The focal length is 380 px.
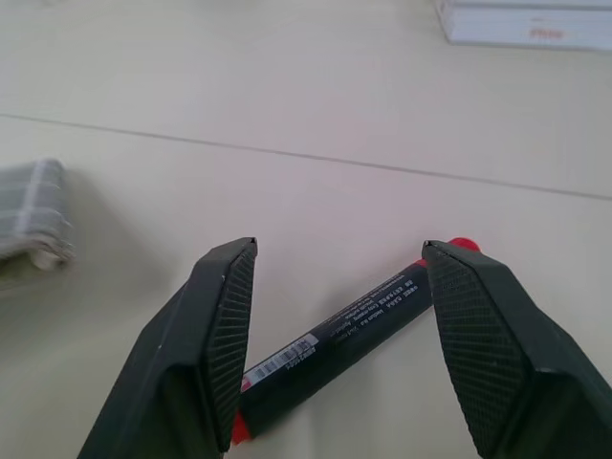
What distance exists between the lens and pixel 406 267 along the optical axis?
0.530ft

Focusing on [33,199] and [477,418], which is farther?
[33,199]

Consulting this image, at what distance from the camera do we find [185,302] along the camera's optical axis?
66 millimetres

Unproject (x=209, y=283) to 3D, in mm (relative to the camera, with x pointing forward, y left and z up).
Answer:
(70, 17, -10)

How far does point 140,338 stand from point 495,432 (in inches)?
2.46

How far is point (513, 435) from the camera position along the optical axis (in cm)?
6.1

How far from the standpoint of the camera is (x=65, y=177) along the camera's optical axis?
0.200m

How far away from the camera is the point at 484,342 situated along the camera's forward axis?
67mm

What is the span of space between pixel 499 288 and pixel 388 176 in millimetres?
141

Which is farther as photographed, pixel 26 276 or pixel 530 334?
pixel 26 276

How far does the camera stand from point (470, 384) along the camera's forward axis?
72mm

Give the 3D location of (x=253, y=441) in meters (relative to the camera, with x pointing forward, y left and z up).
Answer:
(0.117, 0.015, -0.066)

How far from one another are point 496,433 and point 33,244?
0.159 meters

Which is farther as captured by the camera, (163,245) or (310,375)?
(163,245)

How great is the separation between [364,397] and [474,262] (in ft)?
0.225

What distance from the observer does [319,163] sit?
213 millimetres

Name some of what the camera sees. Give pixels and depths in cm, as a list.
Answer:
- marker (344, 340): 12.4 cm

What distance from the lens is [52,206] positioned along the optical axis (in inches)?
6.46
